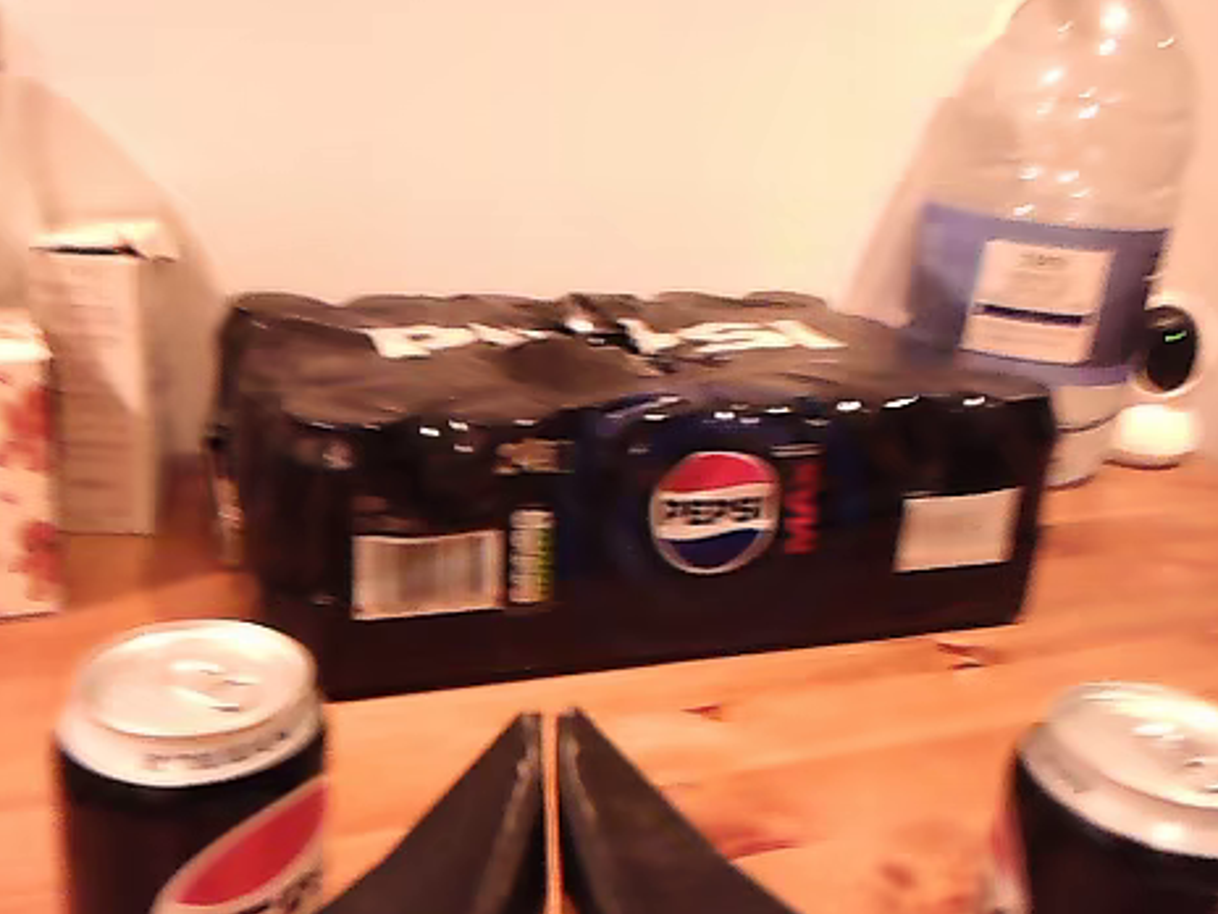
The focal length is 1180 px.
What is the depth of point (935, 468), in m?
0.560
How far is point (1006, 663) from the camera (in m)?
0.568
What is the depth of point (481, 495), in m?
0.487
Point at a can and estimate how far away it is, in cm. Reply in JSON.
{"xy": [190, 736], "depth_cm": 26.8}
